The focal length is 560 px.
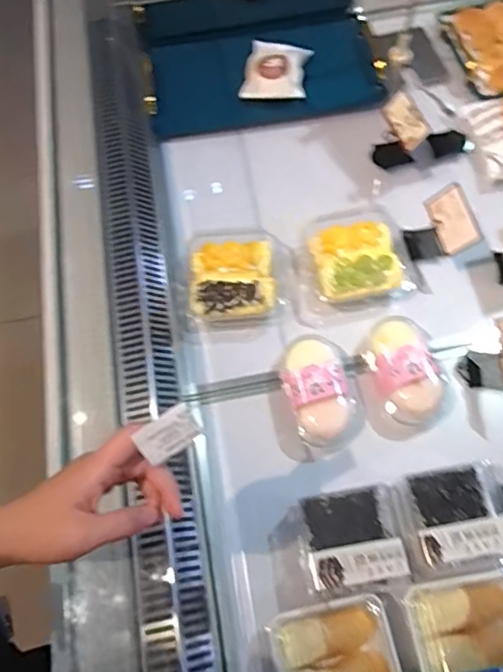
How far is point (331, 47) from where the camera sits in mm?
989

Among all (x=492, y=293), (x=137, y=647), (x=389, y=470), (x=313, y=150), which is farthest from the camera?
(x=313, y=150)

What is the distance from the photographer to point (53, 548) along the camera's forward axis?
1.248 feet

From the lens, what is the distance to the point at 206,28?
39.27 inches

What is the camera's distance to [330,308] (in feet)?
2.622

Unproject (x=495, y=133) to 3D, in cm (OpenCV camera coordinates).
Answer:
(39.0, -32.3, 88.3)

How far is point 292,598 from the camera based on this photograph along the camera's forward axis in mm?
660

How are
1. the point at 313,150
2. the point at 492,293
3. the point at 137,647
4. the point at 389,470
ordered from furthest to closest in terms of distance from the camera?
the point at 313,150
the point at 492,293
the point at 389,470
the point at 137,647

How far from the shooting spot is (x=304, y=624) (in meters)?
0.604

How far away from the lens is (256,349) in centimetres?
80.6

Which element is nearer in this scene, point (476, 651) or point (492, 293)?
point (476, 651)

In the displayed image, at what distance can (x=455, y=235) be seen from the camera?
74.4 cm

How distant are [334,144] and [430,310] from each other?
32.1 centimetres

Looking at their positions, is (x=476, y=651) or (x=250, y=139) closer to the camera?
(x=476, y=651)

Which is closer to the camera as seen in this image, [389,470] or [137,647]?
[137,647]

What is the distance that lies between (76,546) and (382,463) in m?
0.438

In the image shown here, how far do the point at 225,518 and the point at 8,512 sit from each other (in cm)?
35.1

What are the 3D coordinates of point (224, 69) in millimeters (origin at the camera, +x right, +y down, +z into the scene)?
(-45, -452, 945)

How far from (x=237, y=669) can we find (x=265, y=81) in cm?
83.0

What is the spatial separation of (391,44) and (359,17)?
0.085m

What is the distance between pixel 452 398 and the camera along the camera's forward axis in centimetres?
74.1

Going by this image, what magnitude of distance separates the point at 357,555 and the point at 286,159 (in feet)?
2.015

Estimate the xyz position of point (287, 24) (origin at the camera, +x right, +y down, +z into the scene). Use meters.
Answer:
(0.067, -0.571, 1.015)
